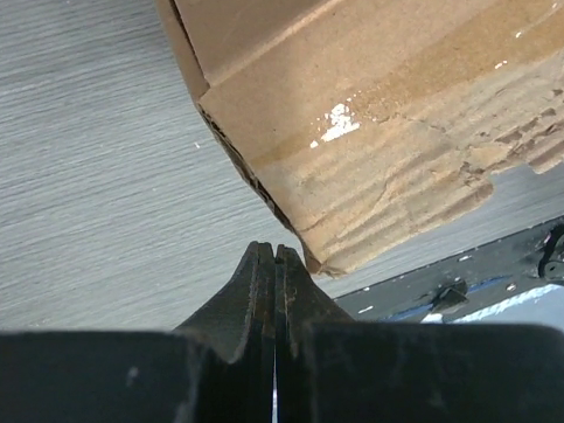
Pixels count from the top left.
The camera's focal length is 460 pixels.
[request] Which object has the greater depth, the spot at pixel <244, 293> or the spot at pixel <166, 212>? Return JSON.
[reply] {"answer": "spot at pixel <166, 212>"}
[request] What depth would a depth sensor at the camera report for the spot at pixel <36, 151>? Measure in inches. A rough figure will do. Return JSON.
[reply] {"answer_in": 8}
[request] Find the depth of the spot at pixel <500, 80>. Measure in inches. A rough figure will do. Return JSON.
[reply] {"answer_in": 4}
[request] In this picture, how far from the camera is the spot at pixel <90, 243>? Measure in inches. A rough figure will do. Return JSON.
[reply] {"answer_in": 10}
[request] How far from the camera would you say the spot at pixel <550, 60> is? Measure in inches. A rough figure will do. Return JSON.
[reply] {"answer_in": 4}
